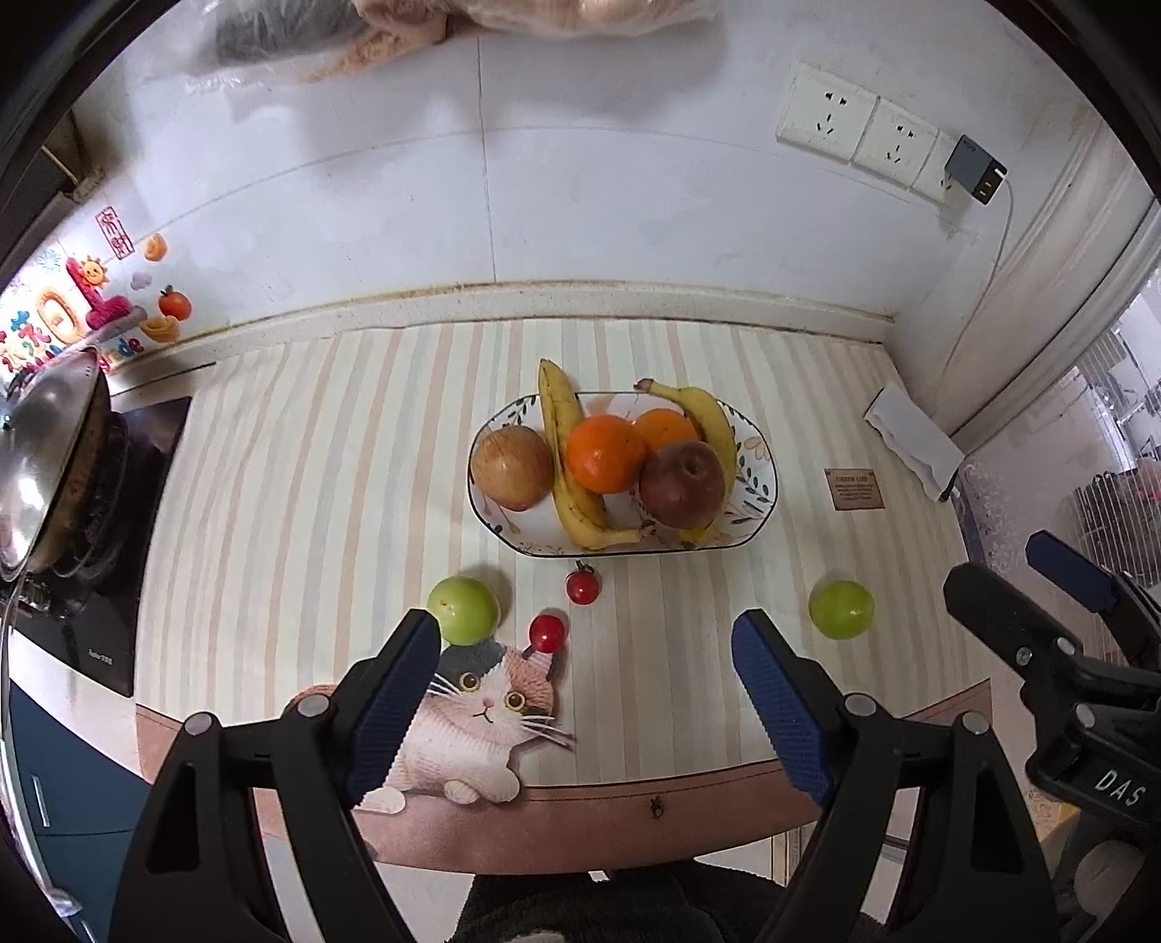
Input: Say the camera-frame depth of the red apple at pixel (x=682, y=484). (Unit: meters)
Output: 0.303 meters
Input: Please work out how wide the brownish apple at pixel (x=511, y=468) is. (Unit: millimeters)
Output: 65 millimeters
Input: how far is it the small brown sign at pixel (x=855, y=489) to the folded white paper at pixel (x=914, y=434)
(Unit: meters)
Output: 0.134 meters
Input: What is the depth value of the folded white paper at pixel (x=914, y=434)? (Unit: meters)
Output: 0.441 meters
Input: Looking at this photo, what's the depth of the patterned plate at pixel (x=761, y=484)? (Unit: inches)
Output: 15.5 inches
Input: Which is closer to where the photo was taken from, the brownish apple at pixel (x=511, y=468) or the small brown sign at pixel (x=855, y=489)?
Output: the brownish apple
